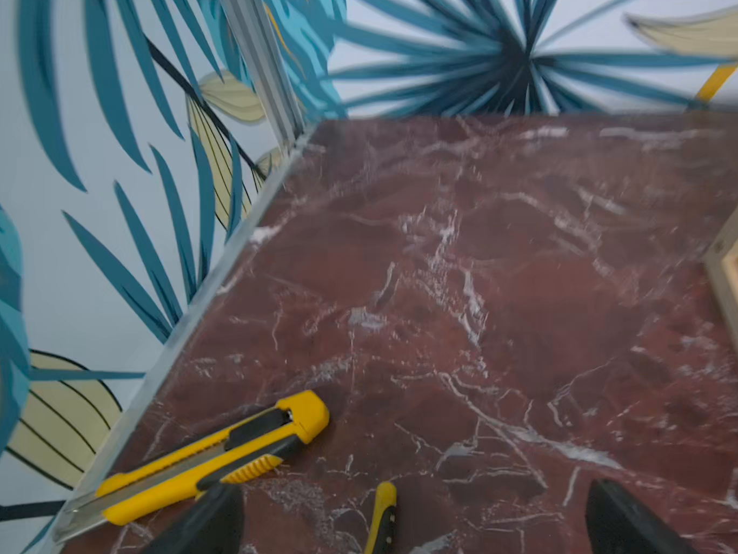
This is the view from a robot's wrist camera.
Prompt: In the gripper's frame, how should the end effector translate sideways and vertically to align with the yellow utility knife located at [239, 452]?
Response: Shift 103 millimetres left and 88 millimetres down.

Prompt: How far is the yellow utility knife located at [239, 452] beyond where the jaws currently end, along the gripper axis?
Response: 88 millimetres forward.

